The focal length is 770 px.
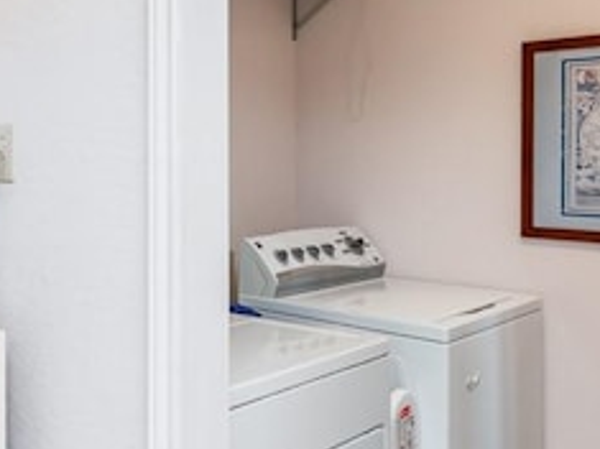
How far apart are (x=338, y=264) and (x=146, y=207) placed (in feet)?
4.69

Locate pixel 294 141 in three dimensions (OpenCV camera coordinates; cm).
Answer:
(-4, -33, 315)

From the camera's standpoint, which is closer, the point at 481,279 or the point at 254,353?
the point at 254,353

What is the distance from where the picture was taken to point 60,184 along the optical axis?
141cm

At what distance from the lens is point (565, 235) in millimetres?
2690

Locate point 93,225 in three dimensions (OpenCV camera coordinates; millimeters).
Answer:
(-381, 4, 1366)

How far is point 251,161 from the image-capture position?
2.92m

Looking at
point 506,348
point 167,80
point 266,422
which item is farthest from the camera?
point 506,348

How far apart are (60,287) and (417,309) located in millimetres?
1188

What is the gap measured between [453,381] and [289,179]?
1.21 meters

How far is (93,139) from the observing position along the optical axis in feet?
4.43

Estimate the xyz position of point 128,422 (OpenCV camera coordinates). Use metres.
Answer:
(-0.30, 0.35, 1.33)

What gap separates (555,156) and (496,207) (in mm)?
241

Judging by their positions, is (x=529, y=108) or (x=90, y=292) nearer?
(x=90, y=292)

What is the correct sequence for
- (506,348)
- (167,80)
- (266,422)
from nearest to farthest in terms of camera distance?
(167,80) < (266,422) < (506,348)

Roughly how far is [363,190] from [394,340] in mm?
943

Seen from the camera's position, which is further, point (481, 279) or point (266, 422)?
point (481, 279)

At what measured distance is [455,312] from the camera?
233cm

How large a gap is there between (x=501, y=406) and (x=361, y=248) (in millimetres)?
679

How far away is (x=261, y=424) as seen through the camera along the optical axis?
5.05 feet

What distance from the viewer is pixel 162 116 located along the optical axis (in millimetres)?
1248

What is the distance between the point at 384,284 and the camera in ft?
9.16

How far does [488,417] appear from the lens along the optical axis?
2366 mm
